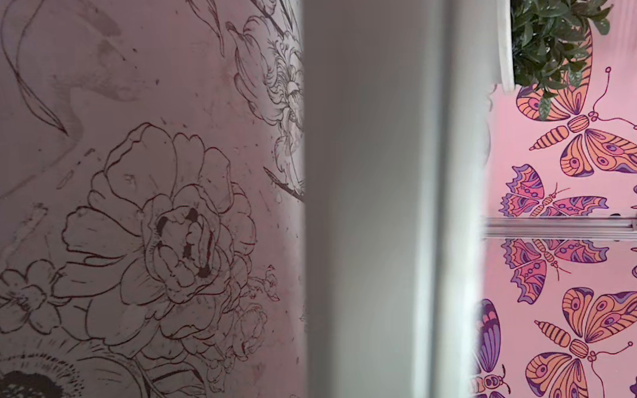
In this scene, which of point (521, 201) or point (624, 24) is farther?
point (521, 201)

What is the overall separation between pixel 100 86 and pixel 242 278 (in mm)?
115

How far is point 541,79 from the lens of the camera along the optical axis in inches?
14.31

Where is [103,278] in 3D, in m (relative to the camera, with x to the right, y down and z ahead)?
(-0.083, 0.029, 0.168)

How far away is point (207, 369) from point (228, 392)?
23 mm

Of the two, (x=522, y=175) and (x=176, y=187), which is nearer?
(x=176, y=187)

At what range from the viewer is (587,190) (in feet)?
2.416

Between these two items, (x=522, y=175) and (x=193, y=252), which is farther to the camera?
(x=522, y=175)

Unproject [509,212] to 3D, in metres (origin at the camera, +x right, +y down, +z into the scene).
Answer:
(0.430, 0.028, 0.855)

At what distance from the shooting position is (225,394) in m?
0.221

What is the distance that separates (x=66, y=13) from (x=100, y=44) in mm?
14

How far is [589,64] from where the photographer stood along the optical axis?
0.554 meters

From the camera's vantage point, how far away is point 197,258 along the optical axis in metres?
0.209

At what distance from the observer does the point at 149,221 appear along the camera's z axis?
7.33 inches

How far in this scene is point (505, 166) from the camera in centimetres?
75.8

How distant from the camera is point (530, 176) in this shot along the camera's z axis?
0.758 meters

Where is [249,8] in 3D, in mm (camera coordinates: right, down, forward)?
(-40, -107, 250)

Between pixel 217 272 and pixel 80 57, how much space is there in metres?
0.110

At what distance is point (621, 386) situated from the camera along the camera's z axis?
643 mm

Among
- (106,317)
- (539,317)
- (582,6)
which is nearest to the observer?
(106,317)

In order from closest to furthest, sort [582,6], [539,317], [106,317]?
1. [106,317]
2. [582,6]
3. [539,317]

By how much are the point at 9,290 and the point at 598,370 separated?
85.0 centimetres

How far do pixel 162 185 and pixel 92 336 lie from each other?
0.064 metres
